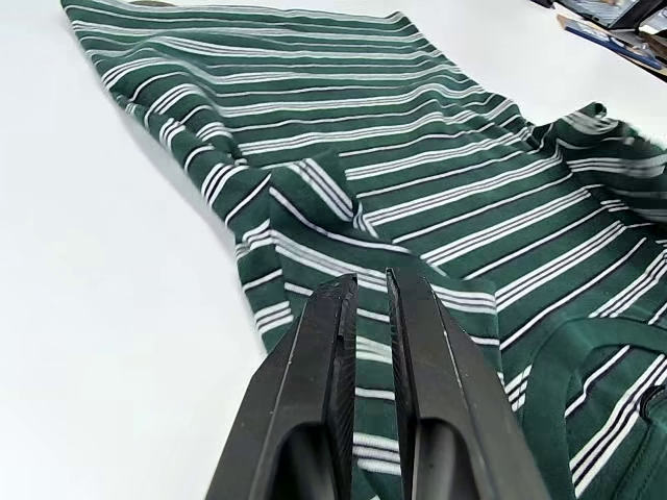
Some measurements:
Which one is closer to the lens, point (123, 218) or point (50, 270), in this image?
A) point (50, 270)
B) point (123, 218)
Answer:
A
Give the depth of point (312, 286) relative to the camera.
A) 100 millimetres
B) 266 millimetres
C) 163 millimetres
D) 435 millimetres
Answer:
C
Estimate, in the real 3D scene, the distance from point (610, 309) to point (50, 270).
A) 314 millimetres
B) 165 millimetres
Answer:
A
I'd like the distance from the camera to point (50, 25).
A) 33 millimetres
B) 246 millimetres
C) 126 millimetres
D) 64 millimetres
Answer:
B
